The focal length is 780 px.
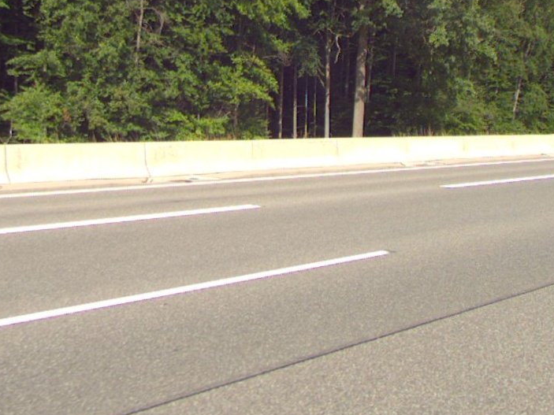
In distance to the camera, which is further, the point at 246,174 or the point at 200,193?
the point at 246,174

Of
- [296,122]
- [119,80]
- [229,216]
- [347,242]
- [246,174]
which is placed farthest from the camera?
[296,122]

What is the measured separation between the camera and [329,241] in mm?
9407

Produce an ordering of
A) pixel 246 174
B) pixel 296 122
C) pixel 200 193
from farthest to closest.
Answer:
pixel 296 122 > pixel 246 174 > pixel 200 193

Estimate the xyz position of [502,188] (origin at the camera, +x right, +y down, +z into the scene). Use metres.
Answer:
(4.51, -0.42, 16.64)

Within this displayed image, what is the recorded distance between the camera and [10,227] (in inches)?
385

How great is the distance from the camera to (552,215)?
40.8 ft

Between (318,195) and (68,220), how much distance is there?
539 cm

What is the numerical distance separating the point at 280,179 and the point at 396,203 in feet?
15.8

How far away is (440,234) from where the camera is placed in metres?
10.3

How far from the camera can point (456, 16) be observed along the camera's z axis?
63.0 meters

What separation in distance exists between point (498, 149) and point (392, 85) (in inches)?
1796

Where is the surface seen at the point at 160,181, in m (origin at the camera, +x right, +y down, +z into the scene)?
(-2.52, -0.53, 16.73)

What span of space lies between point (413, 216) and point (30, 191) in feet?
22.6

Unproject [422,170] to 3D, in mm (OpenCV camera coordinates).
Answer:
(3771, -971, 21296)

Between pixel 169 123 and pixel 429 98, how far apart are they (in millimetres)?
25659

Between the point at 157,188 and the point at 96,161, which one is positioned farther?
the point at 96,161

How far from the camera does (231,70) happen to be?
4872 centimetres

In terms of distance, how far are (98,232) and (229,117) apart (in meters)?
42.7

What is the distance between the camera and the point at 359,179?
18418 mm

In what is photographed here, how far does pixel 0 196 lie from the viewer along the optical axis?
1338 centimetres

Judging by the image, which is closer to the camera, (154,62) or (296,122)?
(154,62)

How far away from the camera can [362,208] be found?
1274 centimetres
